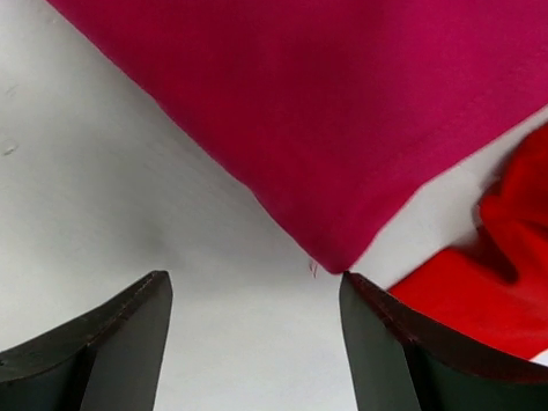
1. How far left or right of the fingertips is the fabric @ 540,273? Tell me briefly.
It's 11.5 cm right.
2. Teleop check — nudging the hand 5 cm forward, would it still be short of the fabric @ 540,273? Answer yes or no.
no
